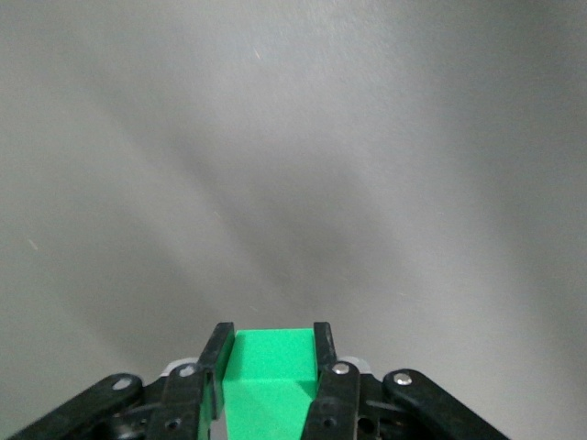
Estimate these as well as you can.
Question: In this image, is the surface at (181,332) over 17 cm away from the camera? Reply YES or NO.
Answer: YES.

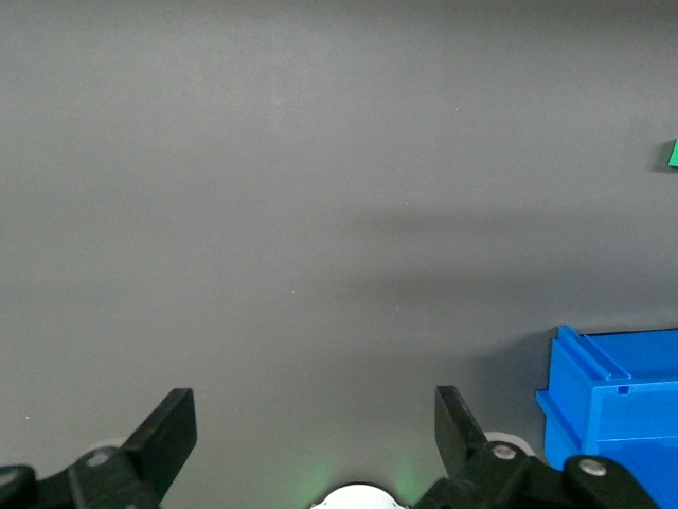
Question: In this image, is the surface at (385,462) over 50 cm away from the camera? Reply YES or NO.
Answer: YES.

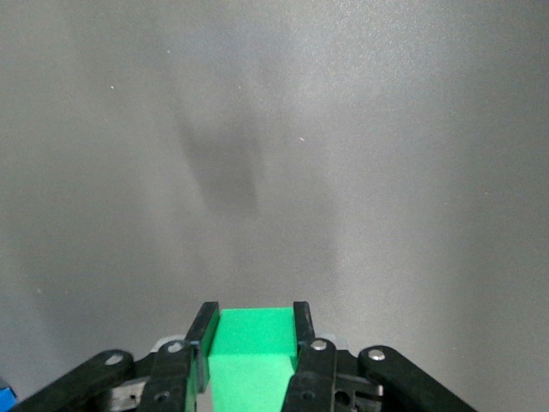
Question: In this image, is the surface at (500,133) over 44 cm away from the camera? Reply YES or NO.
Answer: NO.

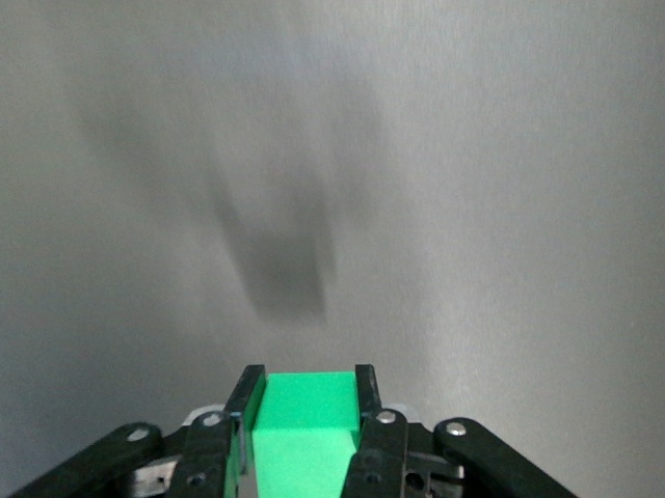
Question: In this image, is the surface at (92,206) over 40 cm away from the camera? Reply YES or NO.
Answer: NO.

